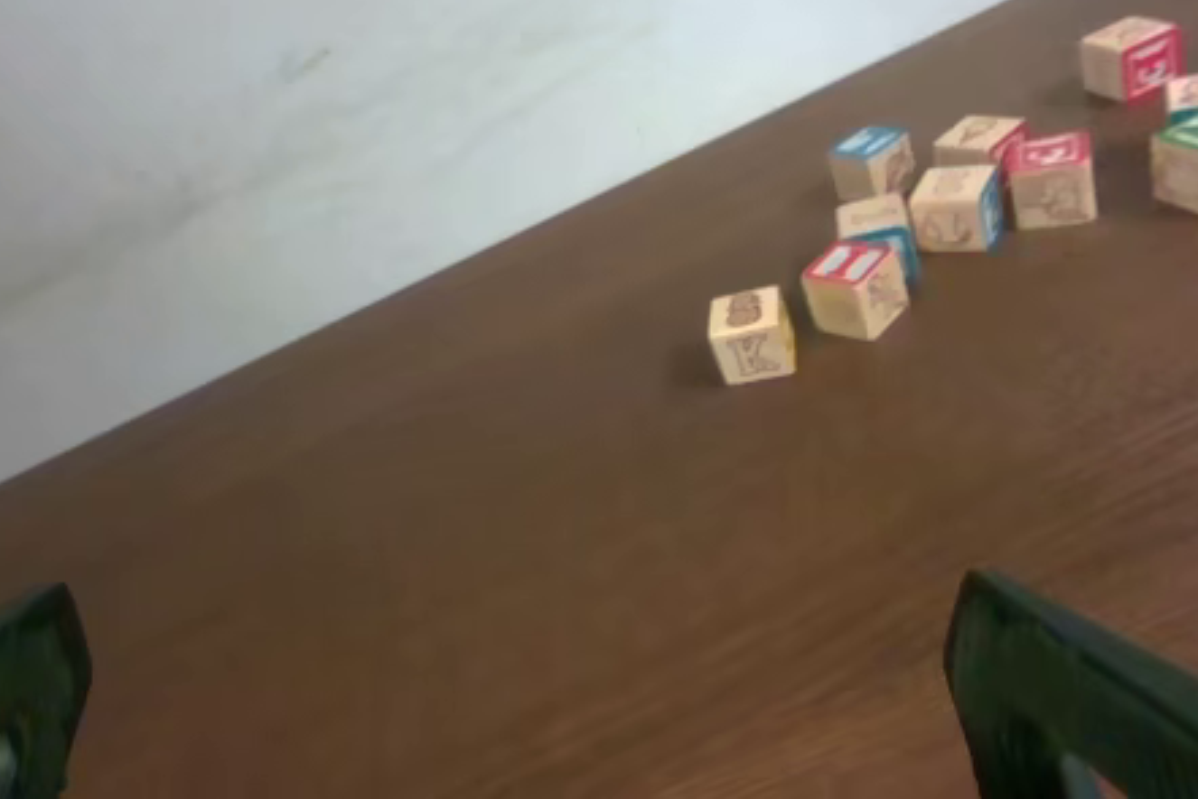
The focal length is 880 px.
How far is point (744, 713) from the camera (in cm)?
26.8
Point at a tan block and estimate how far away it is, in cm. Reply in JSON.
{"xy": [752, 339], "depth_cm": 37.8}
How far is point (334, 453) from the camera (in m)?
0.493
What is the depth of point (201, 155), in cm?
57.5
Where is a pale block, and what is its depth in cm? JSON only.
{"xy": [855, 280], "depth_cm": 37.1}
